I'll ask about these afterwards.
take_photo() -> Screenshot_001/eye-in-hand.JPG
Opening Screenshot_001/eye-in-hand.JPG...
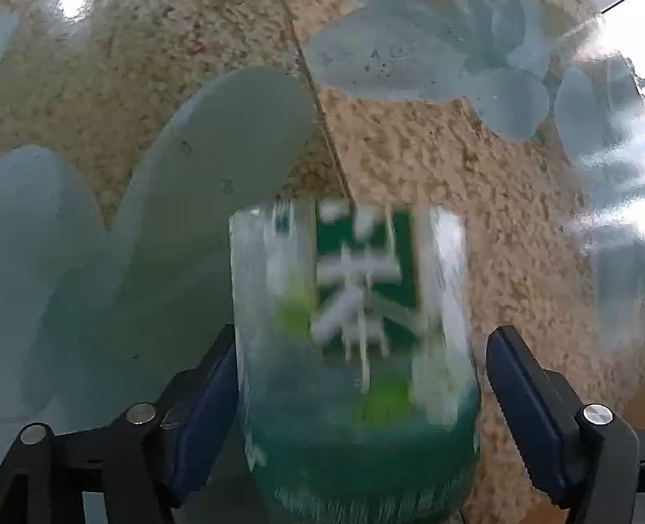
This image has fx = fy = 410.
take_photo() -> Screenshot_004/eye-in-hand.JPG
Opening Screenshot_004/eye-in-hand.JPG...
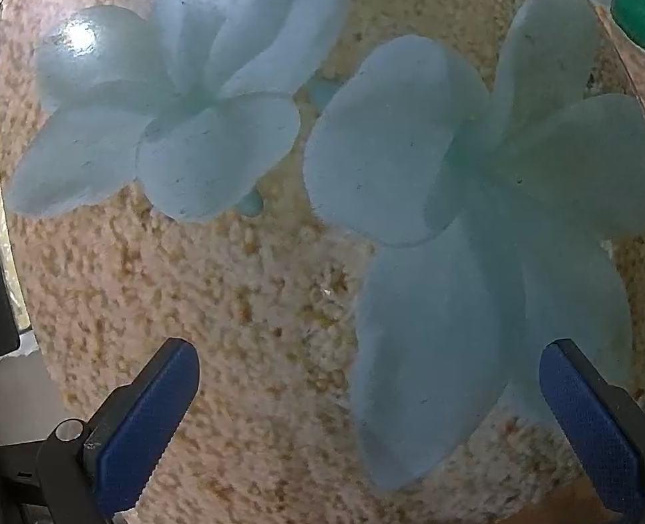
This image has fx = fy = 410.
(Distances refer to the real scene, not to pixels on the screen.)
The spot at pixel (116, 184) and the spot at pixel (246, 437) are 0.120 meters apart.
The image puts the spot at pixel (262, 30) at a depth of 0.157 meters.
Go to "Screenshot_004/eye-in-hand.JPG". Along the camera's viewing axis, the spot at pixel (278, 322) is 0.158 meters out.
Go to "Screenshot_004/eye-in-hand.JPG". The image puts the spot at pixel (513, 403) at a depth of 0.155 meters.
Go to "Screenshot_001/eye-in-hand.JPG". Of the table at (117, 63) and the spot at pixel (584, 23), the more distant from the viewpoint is the spot at pixel (584, 23).
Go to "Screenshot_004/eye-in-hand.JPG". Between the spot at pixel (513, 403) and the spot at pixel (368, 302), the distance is 0.078 meters.
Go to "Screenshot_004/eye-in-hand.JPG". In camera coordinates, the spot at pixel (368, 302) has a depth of 0.157 meters.
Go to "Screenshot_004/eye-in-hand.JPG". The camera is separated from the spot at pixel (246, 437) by 0.160 meters.
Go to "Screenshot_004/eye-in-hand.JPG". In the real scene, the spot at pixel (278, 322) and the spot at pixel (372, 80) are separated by 0.104 meters, point to point.
